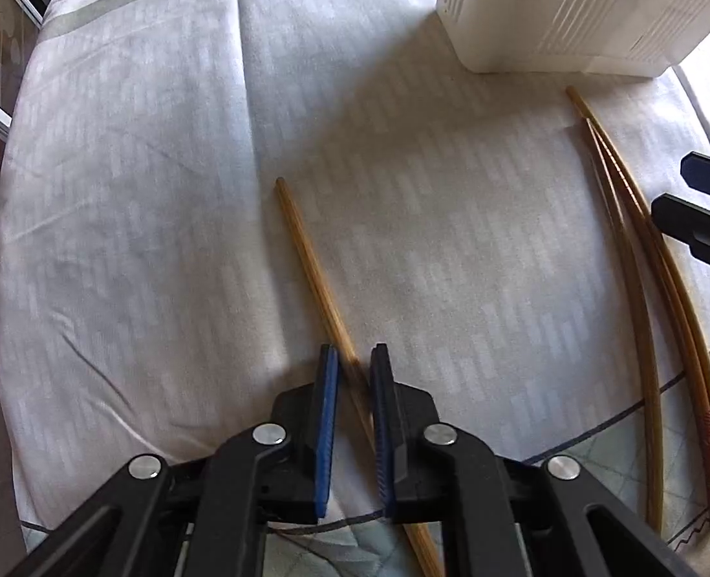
Question: I'd like the distance from the camera to the single chopstick located at x=313, y=278. Give it in centimeters.
Answer: 13.5 cm

Question: Is the tablecloth located at x=149, y=200 out past 30 cm from the camera? True or false?
Answer: false

Question: Given the spot at pixel x=241, y=467 and the spot at pixel x=471, y=413, return the one closer to the camera.
Answer: the spot at pixel x=241, y=467

Question: Tell me the distance from the viewpoint to the spot at pixel x=670, y=343. Give it in centimeters.
Answer: 13.1 cm

Question: Give me the depth of the spot at pixel x=153, y=199. Give it in centimeters.
Answer: 14.0 cm

Question: From where this photo was taken, how far away is the spot at pixel x=279, y=533 (centimeters)?
Answer: 12.0 cm

